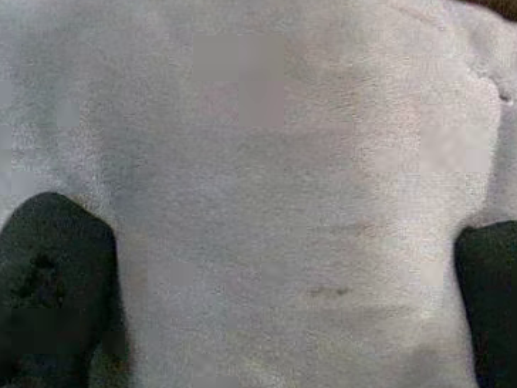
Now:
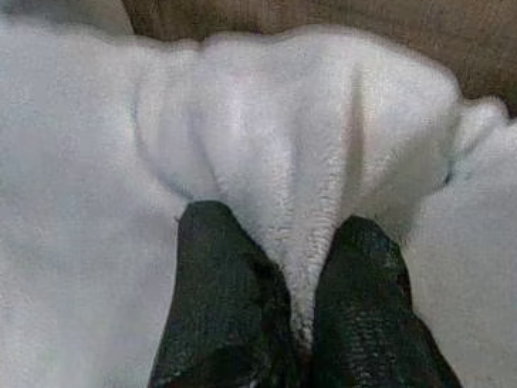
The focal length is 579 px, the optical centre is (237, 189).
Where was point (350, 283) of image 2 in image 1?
on the gripper
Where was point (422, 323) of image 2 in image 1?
on the gripper
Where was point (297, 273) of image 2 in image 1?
moved
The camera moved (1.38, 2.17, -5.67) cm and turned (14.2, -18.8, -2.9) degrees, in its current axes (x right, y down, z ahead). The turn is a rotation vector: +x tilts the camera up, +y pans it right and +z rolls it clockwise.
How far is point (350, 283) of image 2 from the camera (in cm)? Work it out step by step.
Match in image 1: it moves with the camera, so can't triangulate
Depth ≈ 6.8 cm
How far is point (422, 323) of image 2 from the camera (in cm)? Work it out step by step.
Match in image 1: it moves with the camera, so can't triangulate
Depth ≈ 6.6 cm
